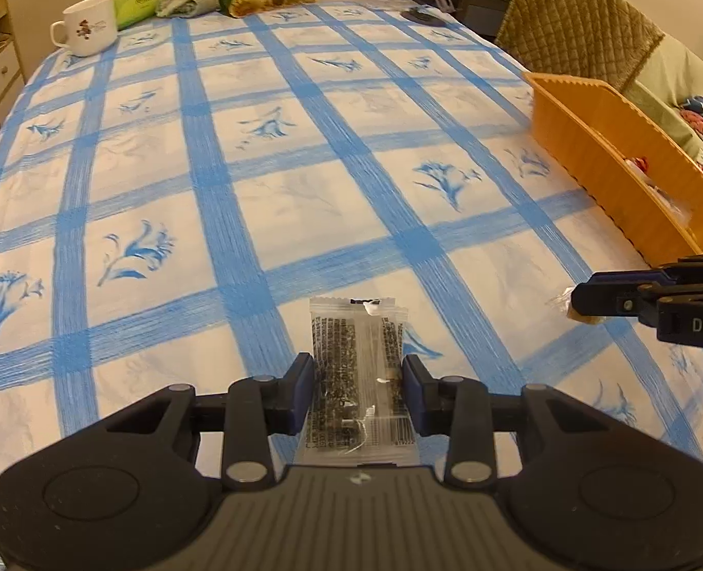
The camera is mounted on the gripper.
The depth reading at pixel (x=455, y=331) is 8.9 inches.
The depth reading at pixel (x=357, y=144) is 12.4 inches.
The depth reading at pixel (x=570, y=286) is 10.1 inches.
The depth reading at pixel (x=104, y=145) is 11.3 inches.
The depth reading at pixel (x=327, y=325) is 6.3 inches.
